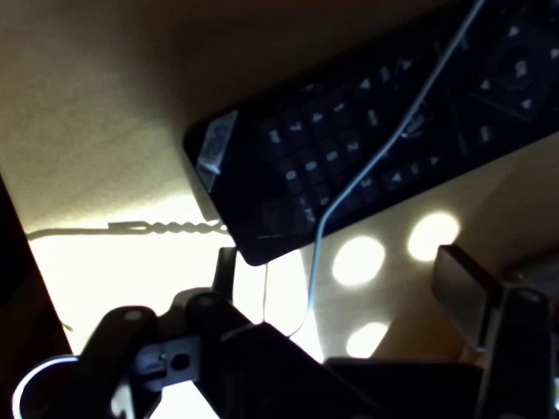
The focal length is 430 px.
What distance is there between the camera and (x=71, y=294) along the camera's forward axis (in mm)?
175

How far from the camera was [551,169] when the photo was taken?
0.607 feet

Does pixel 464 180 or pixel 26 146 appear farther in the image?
pixel 464 180

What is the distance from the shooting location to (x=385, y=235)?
18.6cm

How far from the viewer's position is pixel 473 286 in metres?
0.136

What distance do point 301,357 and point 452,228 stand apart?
0.409ft

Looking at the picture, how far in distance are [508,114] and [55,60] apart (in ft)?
0.497

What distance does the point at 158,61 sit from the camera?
0.484 ft

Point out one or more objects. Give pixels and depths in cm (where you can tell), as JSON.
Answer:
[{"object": "bench", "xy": [60, 146], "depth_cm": 15.3}, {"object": "black remote", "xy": [351, 146], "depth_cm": 14.0}, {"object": "dark twisted strand", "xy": [171, 227]}, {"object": "hanger", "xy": [400, 132]}]

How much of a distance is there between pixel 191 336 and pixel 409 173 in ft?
0.288

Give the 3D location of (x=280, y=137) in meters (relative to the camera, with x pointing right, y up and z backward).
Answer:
(0.000, 0.023, -0.136)

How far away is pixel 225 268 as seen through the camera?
13.7 cm

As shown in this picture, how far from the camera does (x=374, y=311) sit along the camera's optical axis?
0.199 meters

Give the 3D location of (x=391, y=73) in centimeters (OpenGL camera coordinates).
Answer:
(3.4, 4.2, -13.4)

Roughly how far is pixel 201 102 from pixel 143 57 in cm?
2.4

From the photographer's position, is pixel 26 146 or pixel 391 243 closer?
pixel 26 146

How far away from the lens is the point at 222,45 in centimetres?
14.9
